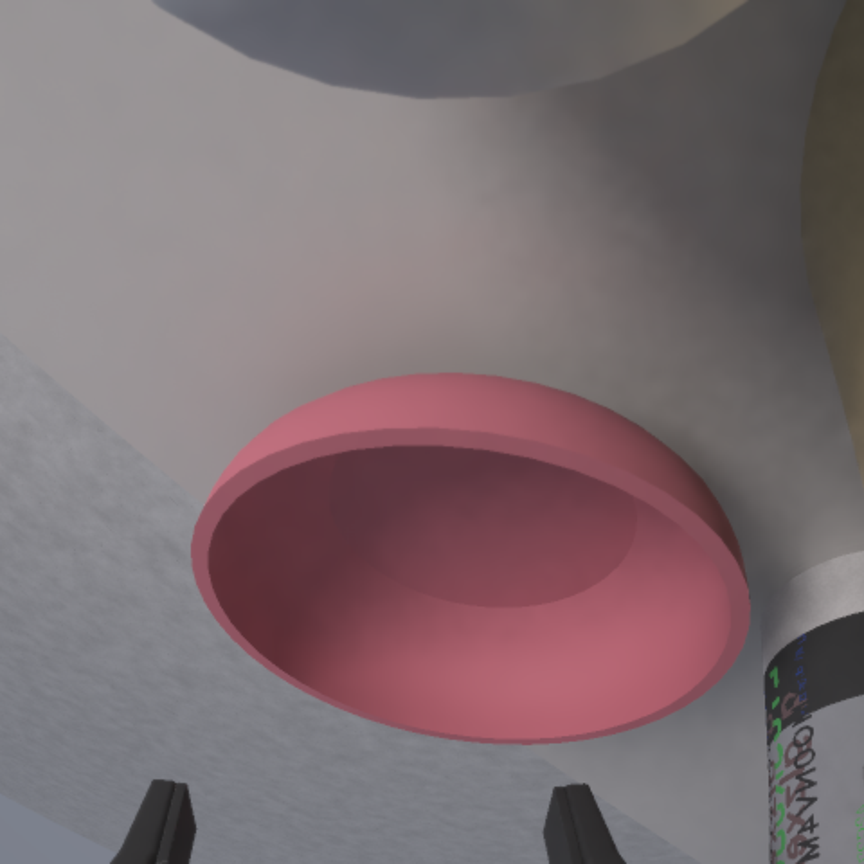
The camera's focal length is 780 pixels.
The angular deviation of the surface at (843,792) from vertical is 0 degrees.
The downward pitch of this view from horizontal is 44 degrees.
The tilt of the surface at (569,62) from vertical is 35 degrees.
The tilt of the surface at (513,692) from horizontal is 68 degrees.
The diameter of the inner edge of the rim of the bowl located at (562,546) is 9.7 cm.
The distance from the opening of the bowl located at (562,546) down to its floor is 2.6 cm.
